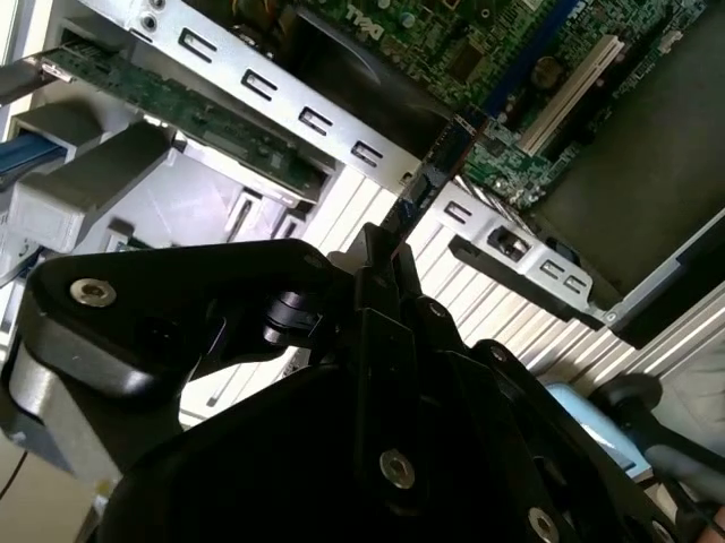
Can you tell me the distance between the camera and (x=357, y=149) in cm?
16.4

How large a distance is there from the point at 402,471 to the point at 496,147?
0.304 meters

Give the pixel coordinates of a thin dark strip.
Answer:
(426,182)

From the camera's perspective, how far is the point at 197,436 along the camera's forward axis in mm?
63

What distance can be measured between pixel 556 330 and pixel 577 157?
178mm

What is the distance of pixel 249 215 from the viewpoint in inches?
13.27

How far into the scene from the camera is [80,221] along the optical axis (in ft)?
0.671

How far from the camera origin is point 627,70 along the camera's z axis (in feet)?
0.983

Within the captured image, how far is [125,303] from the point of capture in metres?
0.073

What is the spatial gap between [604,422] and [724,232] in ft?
1.080

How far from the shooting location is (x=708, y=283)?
0.206 m

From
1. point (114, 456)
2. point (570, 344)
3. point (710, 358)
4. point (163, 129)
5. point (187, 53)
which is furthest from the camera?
point (710, 358)

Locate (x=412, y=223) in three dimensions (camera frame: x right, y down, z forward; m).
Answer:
(0.017, -0.016, 0.148)

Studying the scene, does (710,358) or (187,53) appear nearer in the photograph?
(187,53)

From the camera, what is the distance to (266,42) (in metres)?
0.228

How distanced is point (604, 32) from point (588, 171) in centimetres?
9.0

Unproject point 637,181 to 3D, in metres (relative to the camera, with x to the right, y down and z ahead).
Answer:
(0.172, -0.056, 0.276)
